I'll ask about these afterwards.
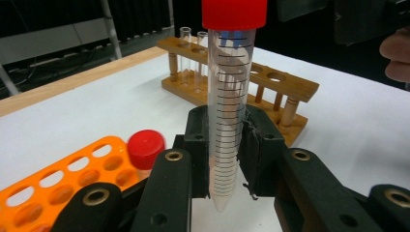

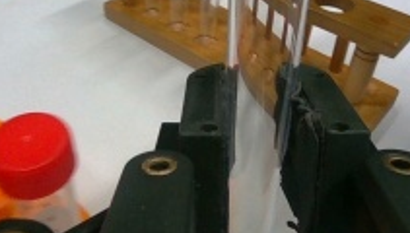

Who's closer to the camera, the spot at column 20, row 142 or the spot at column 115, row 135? The spot at column 20, row 142.
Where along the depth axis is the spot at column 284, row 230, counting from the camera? Around 22.8 centimeters.
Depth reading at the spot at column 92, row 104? Around 29.3 centimeters.
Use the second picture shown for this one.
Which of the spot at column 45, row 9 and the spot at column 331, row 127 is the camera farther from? The spot at column 45, row 9.
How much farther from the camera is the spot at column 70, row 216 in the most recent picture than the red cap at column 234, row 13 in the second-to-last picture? 5.2 centimeters.
